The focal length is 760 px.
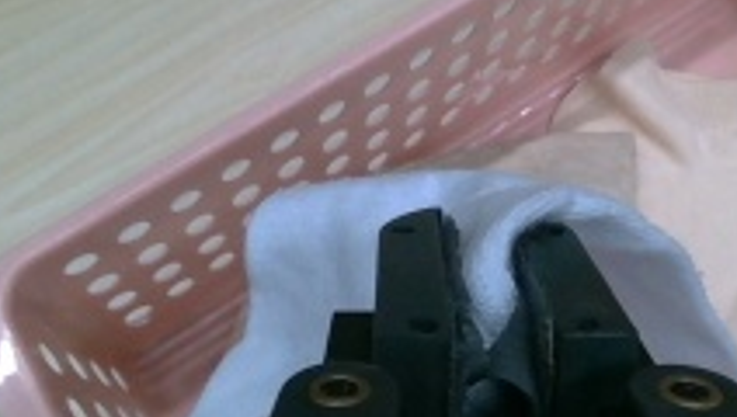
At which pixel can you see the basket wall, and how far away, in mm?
(192,251), 223 mm

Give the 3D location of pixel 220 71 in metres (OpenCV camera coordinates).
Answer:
(-0.056, -0.052, 0.293)

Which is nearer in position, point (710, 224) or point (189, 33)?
point (710, 224)

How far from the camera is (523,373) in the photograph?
0.296ft

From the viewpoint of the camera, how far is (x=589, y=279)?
0.09m

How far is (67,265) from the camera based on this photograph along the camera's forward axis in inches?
7.42

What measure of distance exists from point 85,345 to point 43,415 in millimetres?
51

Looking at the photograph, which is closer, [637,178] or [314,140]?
[314,140]

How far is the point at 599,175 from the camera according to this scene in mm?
247

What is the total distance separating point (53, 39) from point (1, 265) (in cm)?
14.8

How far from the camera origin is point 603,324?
0.08 metres

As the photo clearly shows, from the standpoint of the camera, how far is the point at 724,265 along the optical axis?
25.8 centimetres

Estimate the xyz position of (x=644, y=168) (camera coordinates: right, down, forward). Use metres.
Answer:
(0.101, -0.014, 0.270)

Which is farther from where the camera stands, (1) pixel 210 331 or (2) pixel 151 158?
(2) pixel 151 158

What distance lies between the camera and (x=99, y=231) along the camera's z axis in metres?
0.19

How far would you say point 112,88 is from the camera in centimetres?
29.0

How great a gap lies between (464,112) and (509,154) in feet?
0.07

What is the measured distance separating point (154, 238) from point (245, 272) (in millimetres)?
56
